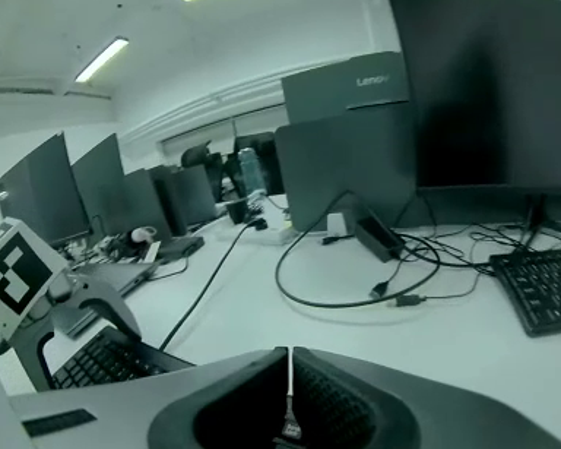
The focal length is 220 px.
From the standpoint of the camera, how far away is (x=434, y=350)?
171 millimetres

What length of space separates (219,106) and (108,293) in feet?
11.906

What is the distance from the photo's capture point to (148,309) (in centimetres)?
34.3

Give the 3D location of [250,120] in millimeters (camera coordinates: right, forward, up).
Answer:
(-488, 3397, 1674)

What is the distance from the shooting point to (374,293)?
0.272m

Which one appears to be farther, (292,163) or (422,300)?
(292,163)

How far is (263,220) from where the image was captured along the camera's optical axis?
536mm

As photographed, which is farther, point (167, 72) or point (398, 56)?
point (167, 72)

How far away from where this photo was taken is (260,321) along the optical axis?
27.4cm

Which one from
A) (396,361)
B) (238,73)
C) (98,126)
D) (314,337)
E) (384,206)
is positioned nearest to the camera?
(396,361)

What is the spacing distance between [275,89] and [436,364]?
11.206ft

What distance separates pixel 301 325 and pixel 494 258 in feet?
0.951

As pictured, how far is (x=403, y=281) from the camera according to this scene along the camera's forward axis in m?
0.286

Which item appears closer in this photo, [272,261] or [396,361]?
[396,361]

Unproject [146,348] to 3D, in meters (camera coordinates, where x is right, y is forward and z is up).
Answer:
(-0.158, 0.214, -0.142)

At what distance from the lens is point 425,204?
1.306 feet

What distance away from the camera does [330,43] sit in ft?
7.652

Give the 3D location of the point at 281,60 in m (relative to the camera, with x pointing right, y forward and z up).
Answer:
(-0.008, 2.574, 2.166)

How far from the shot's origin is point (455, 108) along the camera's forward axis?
0.828ft

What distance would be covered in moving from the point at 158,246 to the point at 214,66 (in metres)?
3.259

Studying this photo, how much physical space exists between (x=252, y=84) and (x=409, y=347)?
134.55 inches

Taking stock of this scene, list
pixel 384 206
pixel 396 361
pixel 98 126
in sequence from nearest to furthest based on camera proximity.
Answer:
pixel 396 361, pixel 384 206, pixel 98 126

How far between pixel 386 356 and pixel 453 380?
6.8 centimetres
